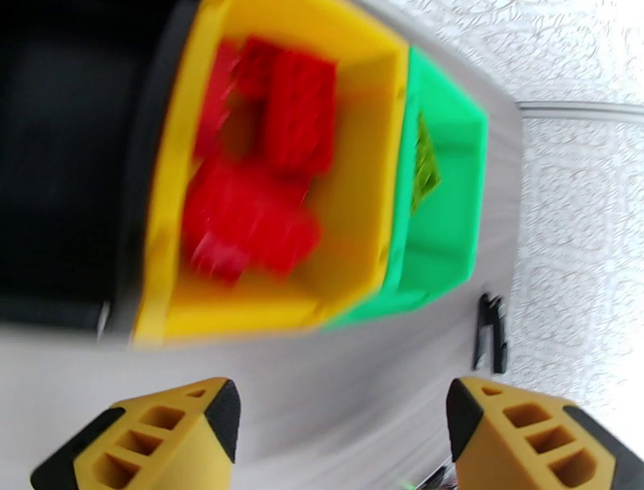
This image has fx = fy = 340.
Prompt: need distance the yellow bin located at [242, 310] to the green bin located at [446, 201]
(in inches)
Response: Just about 7.6 inches.

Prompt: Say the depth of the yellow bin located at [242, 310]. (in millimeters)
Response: Its depth is about 159 millimeters.

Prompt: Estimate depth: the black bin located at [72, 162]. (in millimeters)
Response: 126 millimeters, roughly.

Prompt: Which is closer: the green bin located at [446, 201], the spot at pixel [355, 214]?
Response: It looks like the spot at pixel [355, 214] is nearer.

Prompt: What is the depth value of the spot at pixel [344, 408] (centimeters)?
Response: 30.0 centimeters.

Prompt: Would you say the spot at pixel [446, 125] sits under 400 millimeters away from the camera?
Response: Yes

